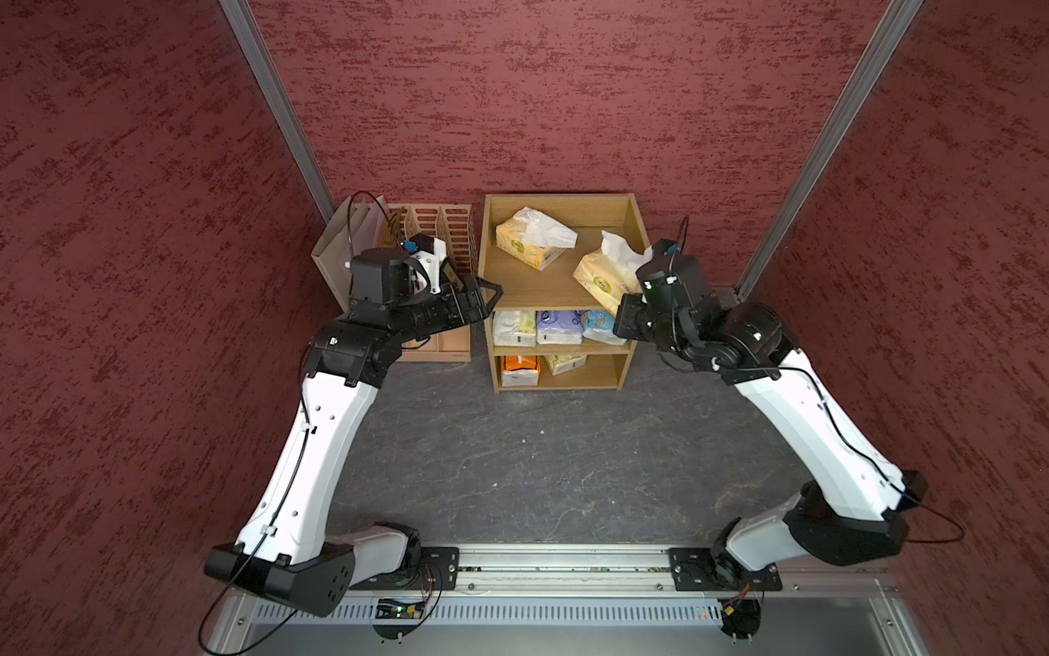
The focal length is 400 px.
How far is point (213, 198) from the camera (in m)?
0.686
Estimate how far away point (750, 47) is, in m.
0.767
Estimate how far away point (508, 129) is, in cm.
88.7
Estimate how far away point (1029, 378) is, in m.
0.542
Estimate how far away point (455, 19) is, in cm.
73.4
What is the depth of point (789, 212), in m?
1.038
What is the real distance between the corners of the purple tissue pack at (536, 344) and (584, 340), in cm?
10.5
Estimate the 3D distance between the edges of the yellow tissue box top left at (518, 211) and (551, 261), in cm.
13.2
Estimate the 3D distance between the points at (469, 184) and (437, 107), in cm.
18.9
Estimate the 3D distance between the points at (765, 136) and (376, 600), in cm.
125.9
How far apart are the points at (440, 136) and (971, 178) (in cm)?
96.5
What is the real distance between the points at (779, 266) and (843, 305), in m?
0.263
